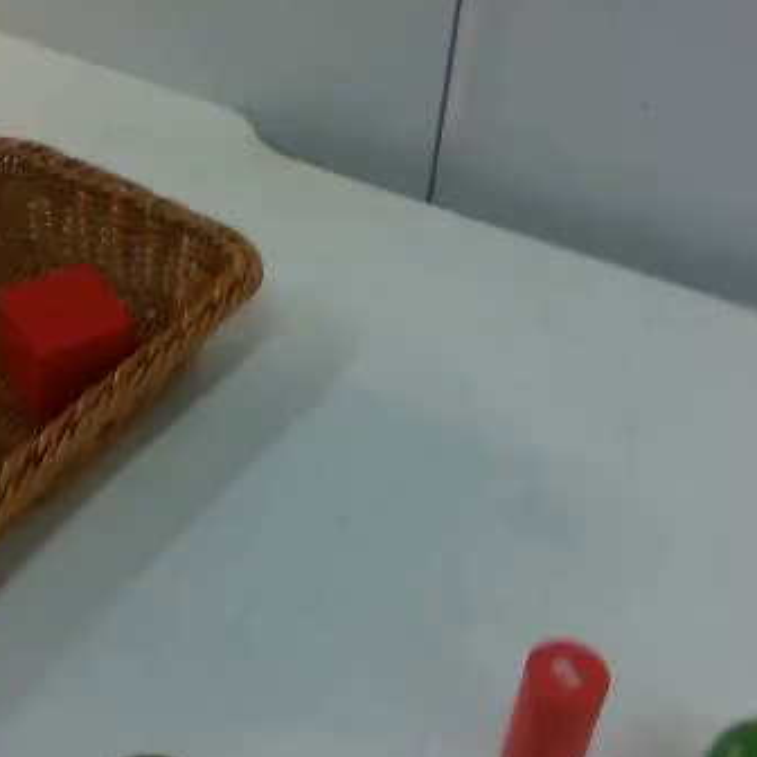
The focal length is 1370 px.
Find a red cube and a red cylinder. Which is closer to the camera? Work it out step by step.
Red cube: at (66, 330), depth ≈ 61.1 cm
Red cylinder: at (566, 679), depth ≈ 47.7 cm
Compare the depths: 47.7 < 61.1
Closer to the camera: red cylinder
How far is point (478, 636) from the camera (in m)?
0.568
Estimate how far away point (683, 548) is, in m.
0.603
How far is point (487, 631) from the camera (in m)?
0.570
